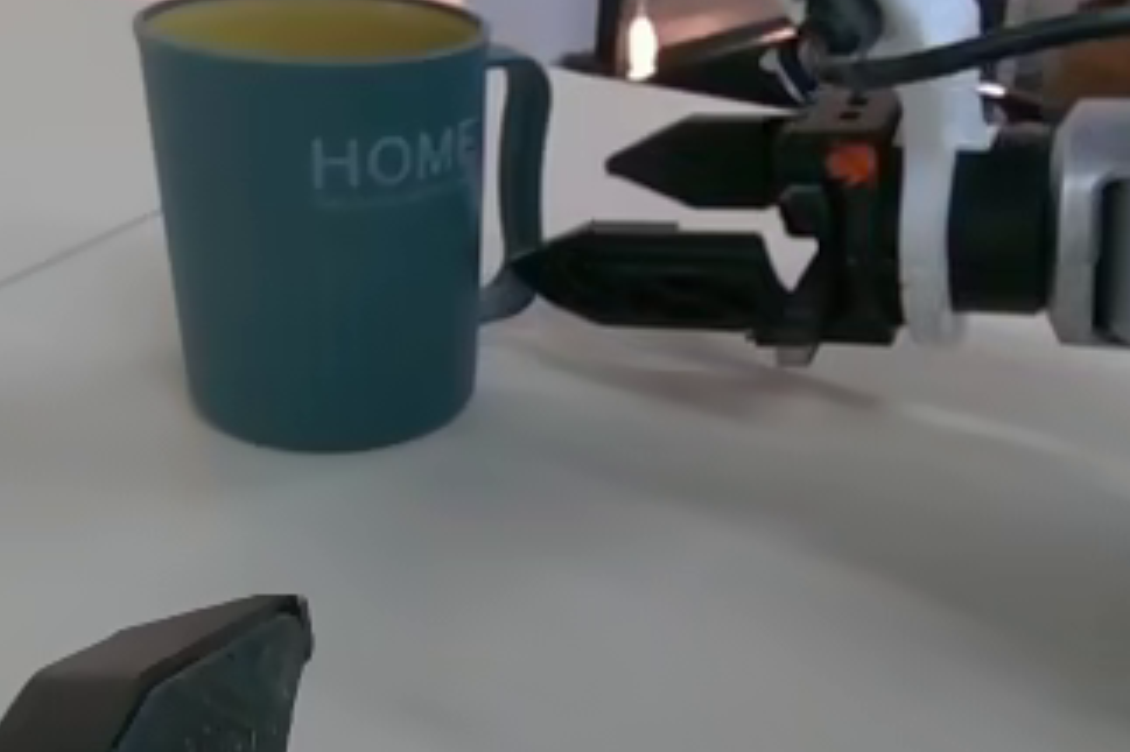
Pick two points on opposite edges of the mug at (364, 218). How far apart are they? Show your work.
Real span ≈ 7.6 cm
Opposite edges: (162, 218), (477, 218)
Span in the image = 477 - 162 = 315 px
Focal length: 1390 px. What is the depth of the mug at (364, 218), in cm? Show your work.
Distance = focal length × real span / span in the image = 1390 × 7.6 / 315 = 33.5 cm
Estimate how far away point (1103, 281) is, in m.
0.34
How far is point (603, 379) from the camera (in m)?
0.40
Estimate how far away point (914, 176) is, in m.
0.34
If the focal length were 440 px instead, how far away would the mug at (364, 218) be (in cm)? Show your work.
Distance = focal length × real span / span in the image = 440 × 7.6 / 315 = 10.6 cm
